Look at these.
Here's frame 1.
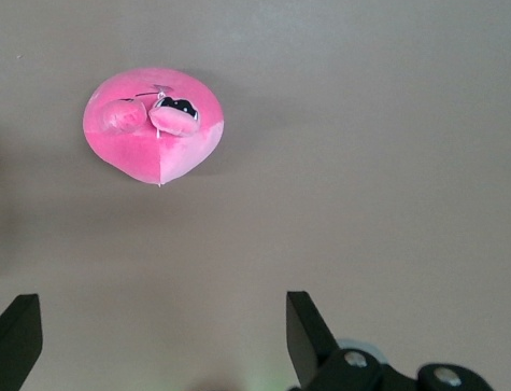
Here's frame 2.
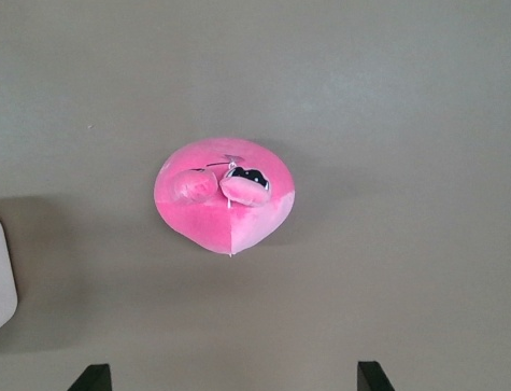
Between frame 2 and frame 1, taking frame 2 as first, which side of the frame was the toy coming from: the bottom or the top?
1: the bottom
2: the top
1

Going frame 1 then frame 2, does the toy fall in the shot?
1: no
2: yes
2

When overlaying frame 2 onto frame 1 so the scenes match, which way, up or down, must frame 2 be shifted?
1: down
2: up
2

